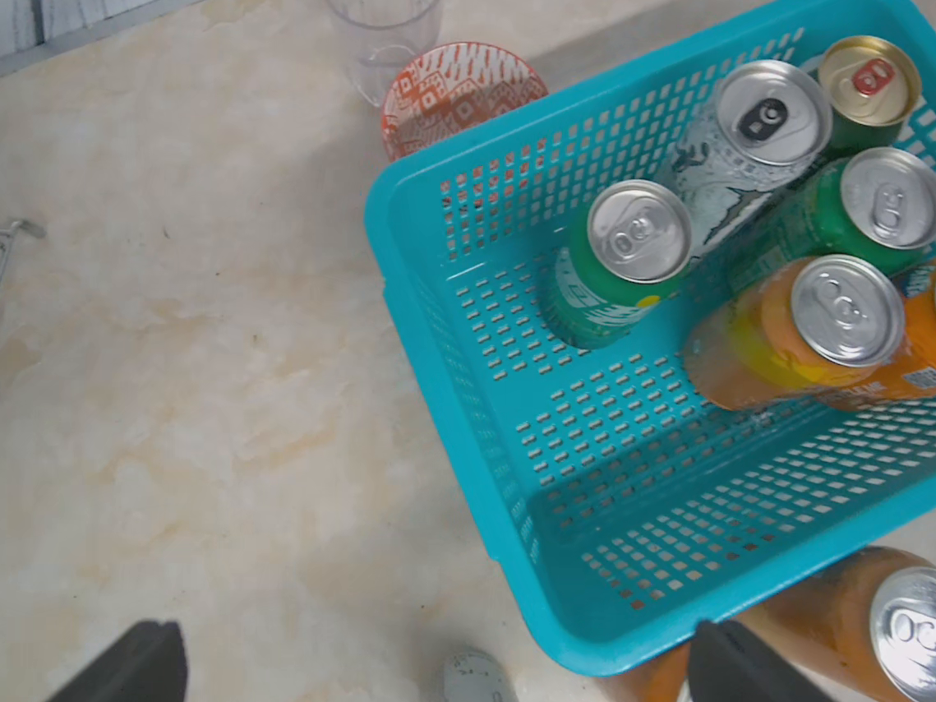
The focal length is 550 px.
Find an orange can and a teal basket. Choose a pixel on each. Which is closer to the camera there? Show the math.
Orange can: at (809, 330), depth ≈ 26.4 cm
Teal basket: at (656, 508), depth ≈ 35.0 cm
Compare the depths: 26.4 < 35.0
Closer to the camera: orange can
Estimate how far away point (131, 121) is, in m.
0.434
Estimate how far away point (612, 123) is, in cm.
33.9
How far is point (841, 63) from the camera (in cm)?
30.0
